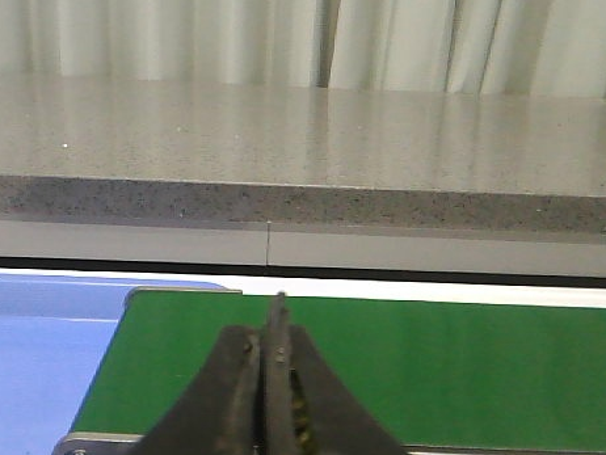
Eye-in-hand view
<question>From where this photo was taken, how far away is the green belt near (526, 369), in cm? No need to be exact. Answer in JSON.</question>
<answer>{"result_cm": 38}</answer>
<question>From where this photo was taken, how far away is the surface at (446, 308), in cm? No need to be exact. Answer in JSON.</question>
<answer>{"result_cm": 44}</answer>
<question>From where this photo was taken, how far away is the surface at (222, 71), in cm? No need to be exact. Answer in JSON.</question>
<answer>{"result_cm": 117}</answer>
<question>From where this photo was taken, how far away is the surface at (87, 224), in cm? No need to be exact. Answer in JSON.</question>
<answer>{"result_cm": 61}</answer>
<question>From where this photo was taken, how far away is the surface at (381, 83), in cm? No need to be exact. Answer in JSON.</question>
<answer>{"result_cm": 121}</answer>
